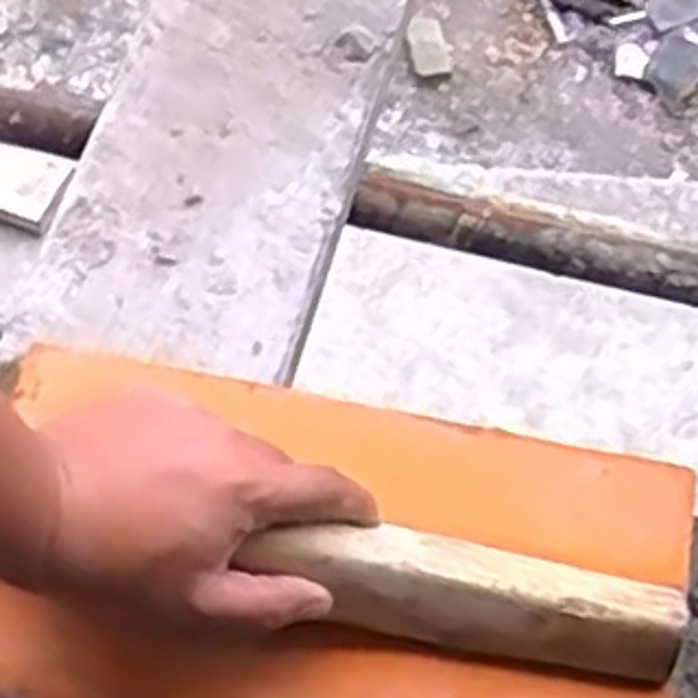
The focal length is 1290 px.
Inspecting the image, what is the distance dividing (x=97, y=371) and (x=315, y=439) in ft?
0.36

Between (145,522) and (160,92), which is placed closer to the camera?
(145,522)

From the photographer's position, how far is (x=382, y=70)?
0.78 meters

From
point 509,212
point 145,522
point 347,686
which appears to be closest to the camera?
point 145,522

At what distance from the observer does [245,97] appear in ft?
2.48

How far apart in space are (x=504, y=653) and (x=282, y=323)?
217 millimetres

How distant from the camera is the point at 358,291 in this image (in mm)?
2578

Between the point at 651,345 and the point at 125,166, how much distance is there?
77.31 inches

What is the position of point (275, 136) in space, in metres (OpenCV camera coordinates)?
(-0.042, -0.123, 0.742)

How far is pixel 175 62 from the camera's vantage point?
2.525 feet

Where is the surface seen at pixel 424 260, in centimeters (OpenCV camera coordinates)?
(14.6, -17.2, 250.1)

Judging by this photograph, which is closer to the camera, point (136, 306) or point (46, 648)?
point (46, 648)

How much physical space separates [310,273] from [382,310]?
1.90 meters

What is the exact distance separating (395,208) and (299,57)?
0.358 feet

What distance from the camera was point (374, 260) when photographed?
253.1cm

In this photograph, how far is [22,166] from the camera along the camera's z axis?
2424 mm

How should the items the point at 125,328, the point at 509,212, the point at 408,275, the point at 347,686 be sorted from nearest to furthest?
the point at 347,686, the point at 125,328, the point at 509,212, the point at 408,275

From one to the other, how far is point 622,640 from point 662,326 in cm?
201.1

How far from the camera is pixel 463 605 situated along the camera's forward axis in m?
0.57

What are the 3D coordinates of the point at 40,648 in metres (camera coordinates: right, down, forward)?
(-0.136, 0.131, 0.587)

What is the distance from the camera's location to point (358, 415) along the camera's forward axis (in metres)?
0.63

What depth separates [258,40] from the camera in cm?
77.9

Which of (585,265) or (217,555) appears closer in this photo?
(217,555)
